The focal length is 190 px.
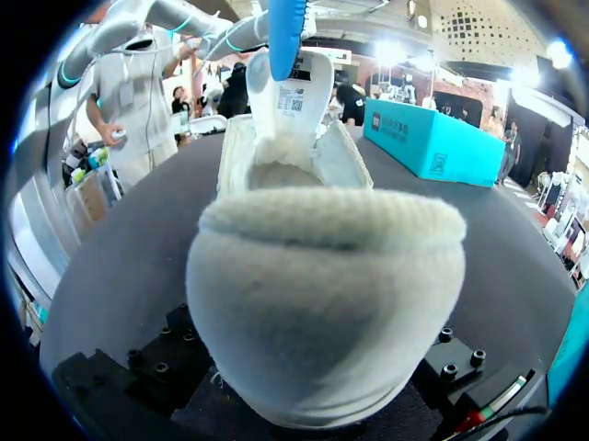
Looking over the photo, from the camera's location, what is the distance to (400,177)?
12.86 inches

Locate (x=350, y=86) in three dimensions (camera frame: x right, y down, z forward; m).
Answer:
(0.423, -1.387, 1.532)

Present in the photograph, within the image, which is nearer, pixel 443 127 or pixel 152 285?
pixel 152 285

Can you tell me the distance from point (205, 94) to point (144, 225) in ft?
14.309

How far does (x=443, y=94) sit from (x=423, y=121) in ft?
17.903

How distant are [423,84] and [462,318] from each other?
5236 mm

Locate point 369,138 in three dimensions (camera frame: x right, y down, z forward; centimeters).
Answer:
(19.7, -28.0, 55.2)

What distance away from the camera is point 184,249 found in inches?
6.89

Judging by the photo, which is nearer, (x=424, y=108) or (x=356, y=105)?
(x=424, y=108)

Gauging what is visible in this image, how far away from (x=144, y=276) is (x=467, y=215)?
44.0 centimetres

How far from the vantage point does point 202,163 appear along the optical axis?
0.388m

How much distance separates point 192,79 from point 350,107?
385.8cm

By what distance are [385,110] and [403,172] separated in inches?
8.26

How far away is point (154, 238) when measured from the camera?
18.6cm

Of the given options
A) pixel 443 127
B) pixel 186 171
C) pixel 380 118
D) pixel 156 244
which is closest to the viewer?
pixel 156 244

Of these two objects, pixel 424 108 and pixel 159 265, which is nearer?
pixel 159 265

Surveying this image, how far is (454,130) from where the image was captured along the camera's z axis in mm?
260

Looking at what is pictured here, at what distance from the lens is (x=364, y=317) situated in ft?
0.119

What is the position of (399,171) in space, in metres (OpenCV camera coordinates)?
(0.188, -0.112, 0.353)

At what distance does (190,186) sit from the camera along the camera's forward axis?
0.294 m

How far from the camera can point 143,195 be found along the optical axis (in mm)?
279

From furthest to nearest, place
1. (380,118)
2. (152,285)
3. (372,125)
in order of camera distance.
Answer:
(372,125), (380,118), (152,285)

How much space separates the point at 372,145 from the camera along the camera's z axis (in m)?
0.502
